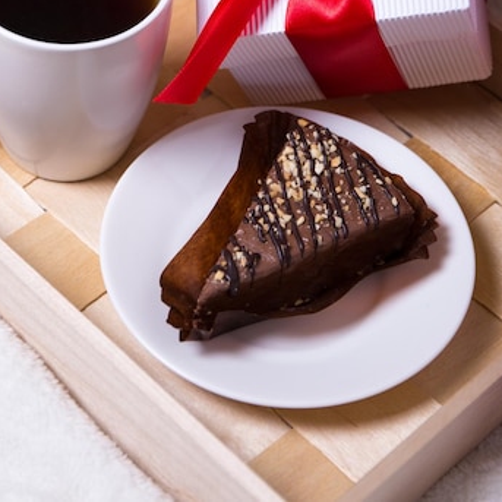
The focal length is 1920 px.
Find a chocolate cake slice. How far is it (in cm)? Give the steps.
Location: (293, 230)
Opposite edges: (167, 303), (398, 174)
Size in the image = sqrt((398 - 167)**2 + (303 - 174)**2) = 265 px
Actual size ~ 10.9 cm
Depth = focal length * actual size / size in the image = 1920 * 10.9 / 265 = 79.0 cm
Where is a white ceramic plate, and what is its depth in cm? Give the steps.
Location: (286, 344)
Opposite edges: (104, 221), (452, 332)
Size in the image = sqrt((452 - 104)**2 + (332 - 221)**2) = 365 px
Actual size ~ 15.1 cm
Depth = focal length * actual size / size in the image = 1920 * 15.1 / 365 = 79.4 cm
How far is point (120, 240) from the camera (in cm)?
80.3
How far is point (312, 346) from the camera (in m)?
0.787
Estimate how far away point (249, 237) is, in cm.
78.0
